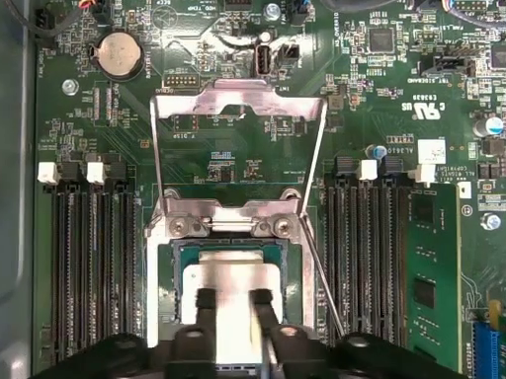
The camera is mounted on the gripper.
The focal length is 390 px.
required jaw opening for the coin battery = 2.4 cm
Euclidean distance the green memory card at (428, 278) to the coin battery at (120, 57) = 16.2 cm
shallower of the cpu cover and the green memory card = the cpu cover
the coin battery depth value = 17.7 cm
